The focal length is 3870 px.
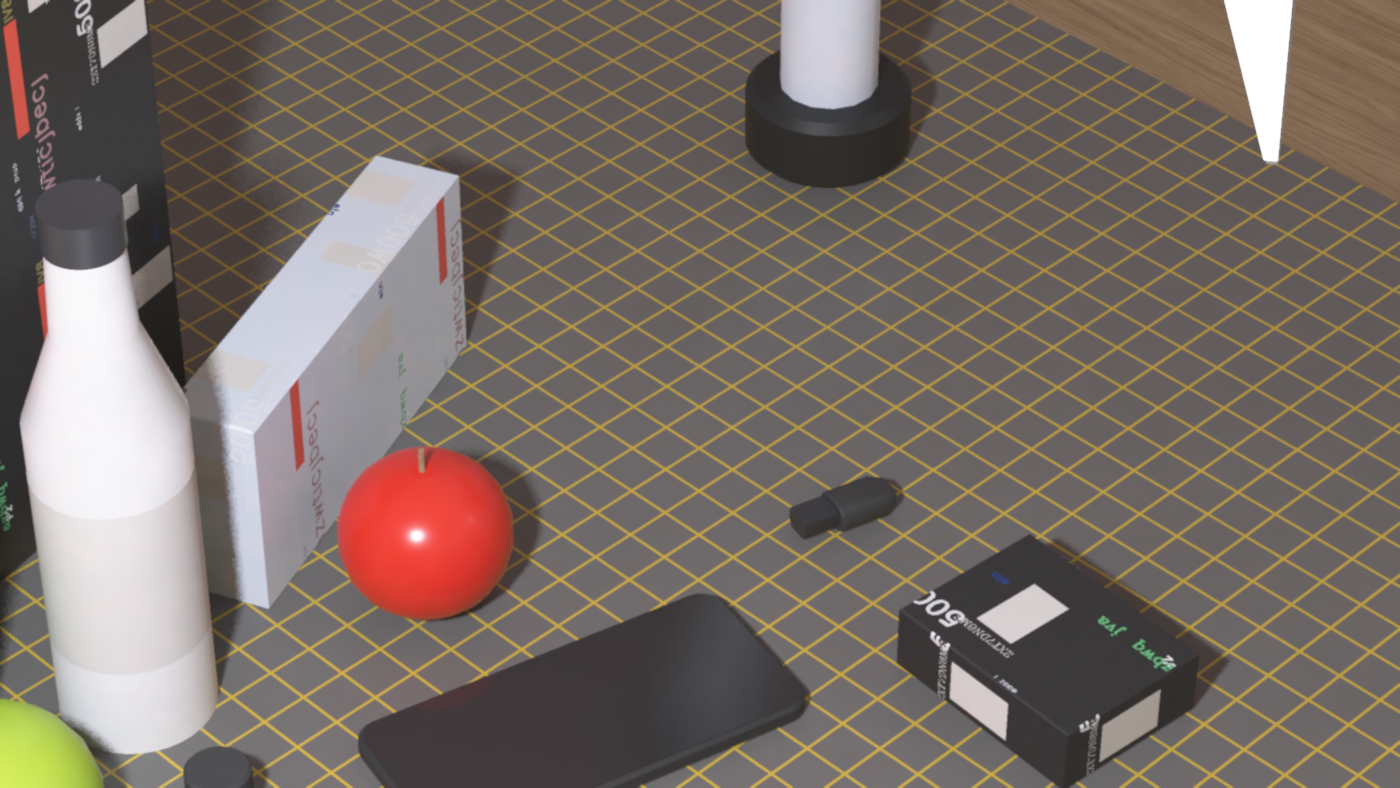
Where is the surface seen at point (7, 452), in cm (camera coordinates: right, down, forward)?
(-26.7, 2.3, 149.6)

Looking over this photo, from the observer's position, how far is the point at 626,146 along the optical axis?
1.758 meters

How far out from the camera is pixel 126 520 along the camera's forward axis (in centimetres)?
137.7

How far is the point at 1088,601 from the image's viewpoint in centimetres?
147.1

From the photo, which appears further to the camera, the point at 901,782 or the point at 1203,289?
the point at 1203,289

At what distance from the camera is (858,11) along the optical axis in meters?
1.692

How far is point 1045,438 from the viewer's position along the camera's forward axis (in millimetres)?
1594

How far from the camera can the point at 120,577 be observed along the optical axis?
4.569 feet

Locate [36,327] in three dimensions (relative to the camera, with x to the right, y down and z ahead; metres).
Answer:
(-0.254, -0.025, 1.485)

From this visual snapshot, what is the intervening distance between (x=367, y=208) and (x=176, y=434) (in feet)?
0.717

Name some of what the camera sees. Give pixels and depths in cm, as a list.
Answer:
- box (325, 374): 150.6 cm

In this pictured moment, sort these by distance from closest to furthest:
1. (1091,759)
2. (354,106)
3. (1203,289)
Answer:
1. (1091,759)
2. (1203,289)
3. (354,106)

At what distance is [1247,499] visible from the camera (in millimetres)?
1564

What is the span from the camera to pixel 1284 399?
5.297ft

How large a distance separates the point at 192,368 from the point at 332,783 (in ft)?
0.855

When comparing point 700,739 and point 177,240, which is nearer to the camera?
point 700,739

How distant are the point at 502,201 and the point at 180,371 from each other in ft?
0.660

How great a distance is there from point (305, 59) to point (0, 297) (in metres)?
0.383
